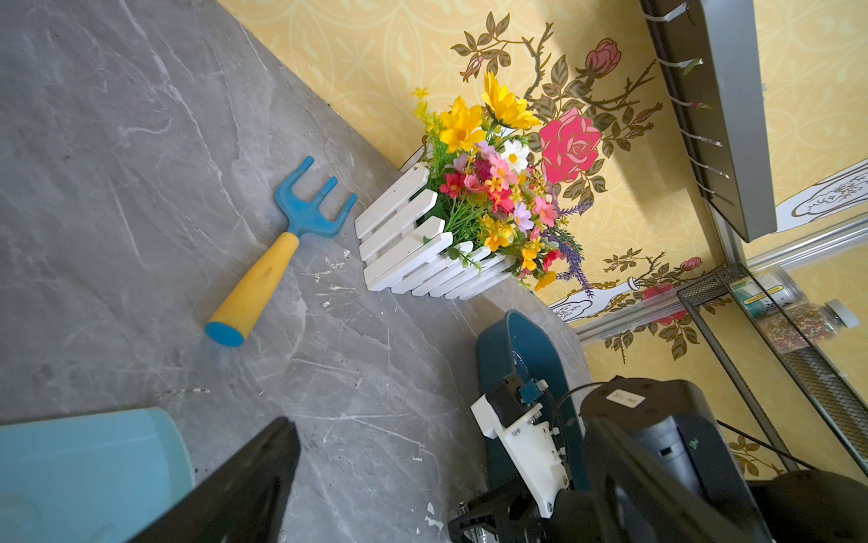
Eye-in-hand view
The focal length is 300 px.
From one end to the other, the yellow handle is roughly 10 cm.
